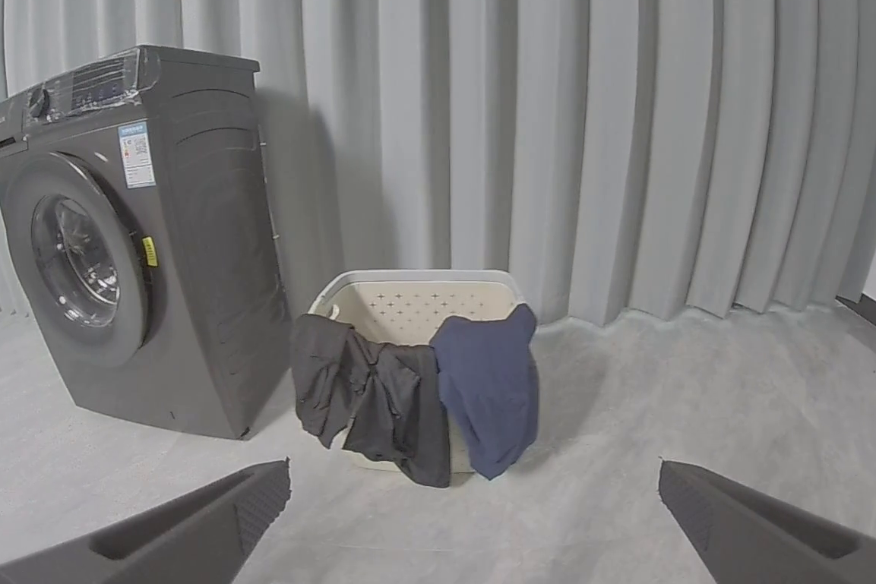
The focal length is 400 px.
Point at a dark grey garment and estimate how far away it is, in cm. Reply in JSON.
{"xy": [346, 375], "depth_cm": 60.7}
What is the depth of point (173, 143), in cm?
59.1
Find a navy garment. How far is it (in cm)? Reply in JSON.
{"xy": [488, 371], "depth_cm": 58.4}
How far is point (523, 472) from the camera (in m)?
0.751
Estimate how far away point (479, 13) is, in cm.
92.5
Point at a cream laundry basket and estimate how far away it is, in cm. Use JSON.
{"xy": [401, 306], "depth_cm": 87.0}
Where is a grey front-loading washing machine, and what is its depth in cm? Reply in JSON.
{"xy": [128, 165], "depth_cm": 54.9}
